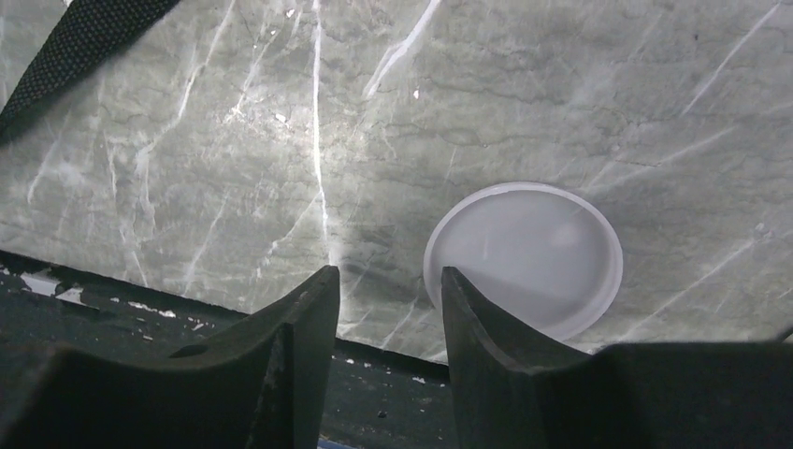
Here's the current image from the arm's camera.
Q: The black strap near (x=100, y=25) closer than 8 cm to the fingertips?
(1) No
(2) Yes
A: 1
